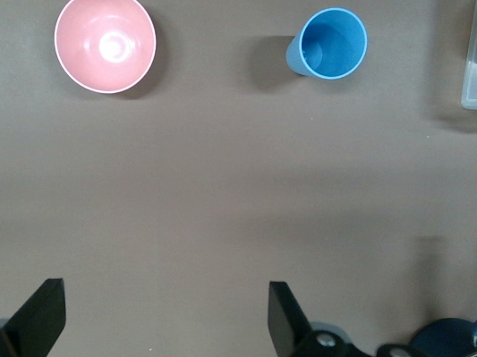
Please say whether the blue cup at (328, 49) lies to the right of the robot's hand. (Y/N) Y
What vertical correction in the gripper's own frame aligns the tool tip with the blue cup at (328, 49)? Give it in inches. 7.2 in up
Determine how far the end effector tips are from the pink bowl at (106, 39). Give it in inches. 16.9 in
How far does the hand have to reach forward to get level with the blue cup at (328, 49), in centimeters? 35.4 cm
